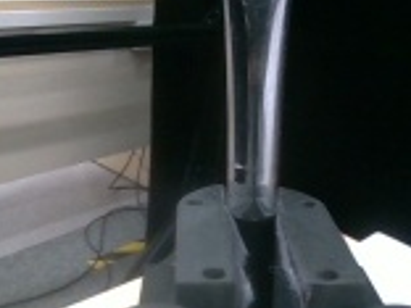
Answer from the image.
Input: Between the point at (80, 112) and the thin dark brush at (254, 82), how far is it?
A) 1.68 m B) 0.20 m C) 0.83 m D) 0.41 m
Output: A)
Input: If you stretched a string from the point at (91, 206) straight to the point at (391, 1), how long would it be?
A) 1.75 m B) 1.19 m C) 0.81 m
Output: B)
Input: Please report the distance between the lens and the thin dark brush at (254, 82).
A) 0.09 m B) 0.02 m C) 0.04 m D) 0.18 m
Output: A)
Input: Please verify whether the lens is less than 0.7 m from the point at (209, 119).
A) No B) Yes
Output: A)
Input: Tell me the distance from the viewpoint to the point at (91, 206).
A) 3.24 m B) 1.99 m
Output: B)
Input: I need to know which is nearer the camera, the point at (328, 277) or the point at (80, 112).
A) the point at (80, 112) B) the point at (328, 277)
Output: B)
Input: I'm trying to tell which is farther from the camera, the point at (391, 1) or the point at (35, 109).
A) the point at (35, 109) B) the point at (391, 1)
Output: A)
